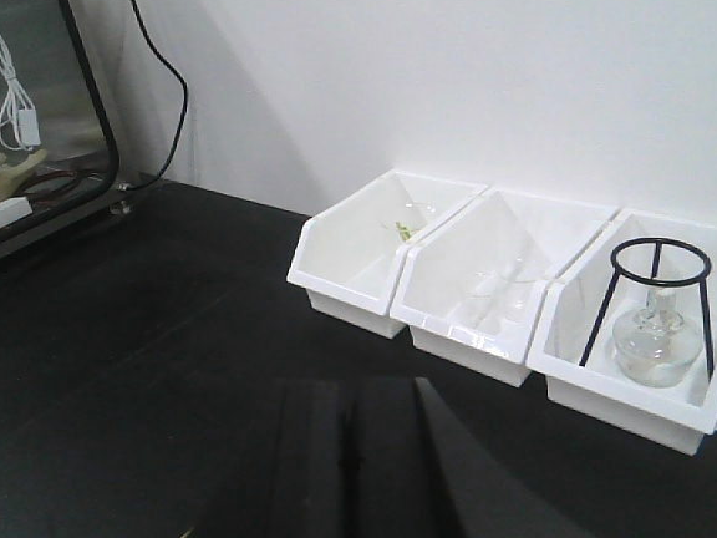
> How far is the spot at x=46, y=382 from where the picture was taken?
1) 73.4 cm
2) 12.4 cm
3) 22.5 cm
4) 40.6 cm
1
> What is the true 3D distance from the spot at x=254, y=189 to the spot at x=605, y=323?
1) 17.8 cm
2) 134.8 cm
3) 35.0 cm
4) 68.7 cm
4
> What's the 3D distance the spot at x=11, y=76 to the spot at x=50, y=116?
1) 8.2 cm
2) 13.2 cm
1
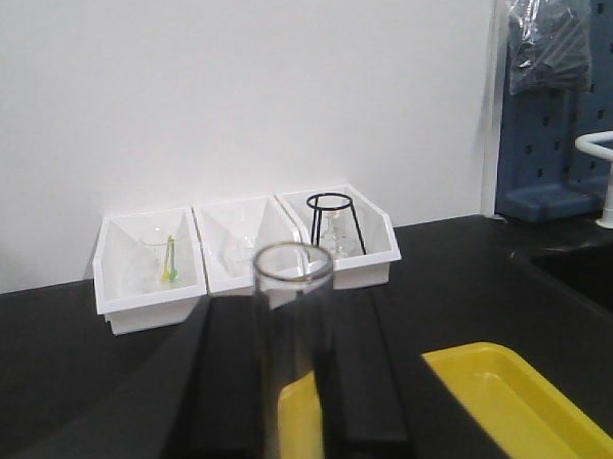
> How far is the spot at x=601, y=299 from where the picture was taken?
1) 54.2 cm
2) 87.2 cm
2
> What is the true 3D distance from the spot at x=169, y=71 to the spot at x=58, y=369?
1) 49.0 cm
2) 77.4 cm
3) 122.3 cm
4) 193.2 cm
1
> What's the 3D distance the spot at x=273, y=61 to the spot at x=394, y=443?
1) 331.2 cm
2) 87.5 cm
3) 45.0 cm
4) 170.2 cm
2
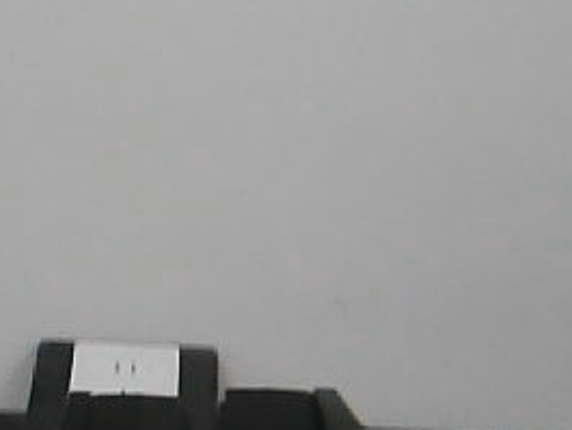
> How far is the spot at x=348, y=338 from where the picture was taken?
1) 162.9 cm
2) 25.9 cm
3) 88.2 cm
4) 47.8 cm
3
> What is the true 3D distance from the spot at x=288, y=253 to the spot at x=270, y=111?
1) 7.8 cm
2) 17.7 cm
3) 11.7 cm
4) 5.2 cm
3
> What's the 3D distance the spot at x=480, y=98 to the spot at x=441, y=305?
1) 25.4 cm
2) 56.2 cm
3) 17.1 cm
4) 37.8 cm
3
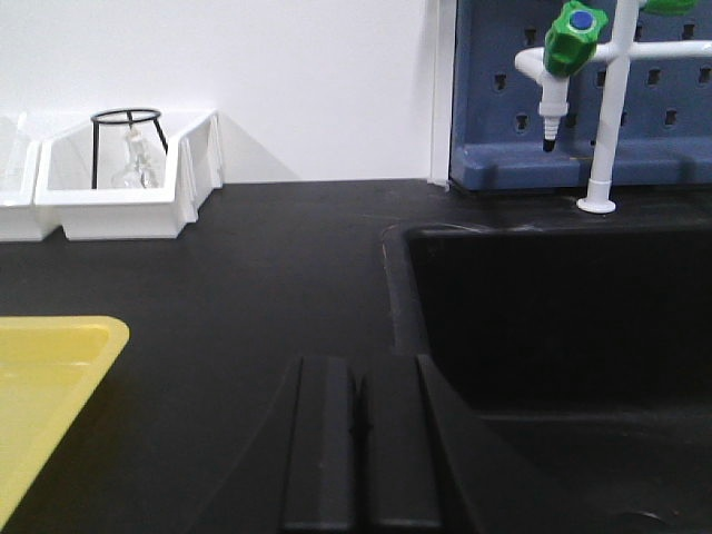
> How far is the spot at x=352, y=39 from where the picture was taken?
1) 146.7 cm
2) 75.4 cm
2
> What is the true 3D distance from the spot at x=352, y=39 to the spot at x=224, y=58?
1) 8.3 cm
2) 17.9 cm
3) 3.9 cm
2
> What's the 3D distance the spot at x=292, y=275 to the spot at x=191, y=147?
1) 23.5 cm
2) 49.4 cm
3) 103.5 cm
1
